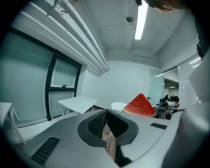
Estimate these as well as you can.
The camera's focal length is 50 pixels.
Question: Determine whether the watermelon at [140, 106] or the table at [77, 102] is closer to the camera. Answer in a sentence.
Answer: The watermelon sits closer.

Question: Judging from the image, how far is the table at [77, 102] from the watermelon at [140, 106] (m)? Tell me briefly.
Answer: Roughly 1.09 m.

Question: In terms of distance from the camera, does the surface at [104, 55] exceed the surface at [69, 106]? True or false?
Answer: true

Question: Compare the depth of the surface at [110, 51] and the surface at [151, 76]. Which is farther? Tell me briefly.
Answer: The surface at [110, 51].

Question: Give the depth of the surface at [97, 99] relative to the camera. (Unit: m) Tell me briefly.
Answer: Maybe 2.27 m.

